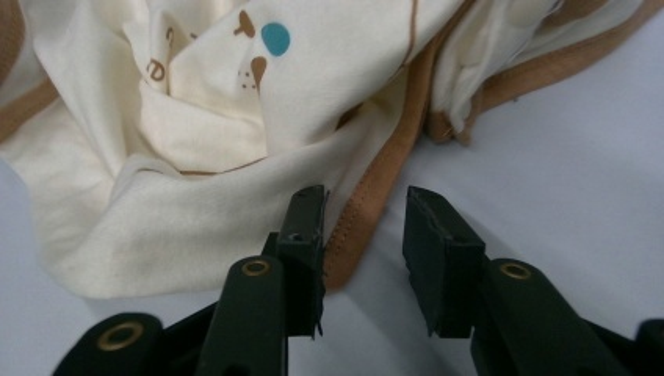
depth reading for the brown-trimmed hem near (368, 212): 96 mm
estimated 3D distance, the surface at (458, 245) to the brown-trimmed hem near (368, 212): 33 mm
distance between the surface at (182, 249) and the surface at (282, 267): 42 mm
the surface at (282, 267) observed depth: 67 mm
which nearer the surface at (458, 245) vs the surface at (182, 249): the surface at (458, 245)
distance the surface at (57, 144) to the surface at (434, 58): 144 mm
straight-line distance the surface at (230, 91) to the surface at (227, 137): 14 mm
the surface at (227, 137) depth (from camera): 108 mm
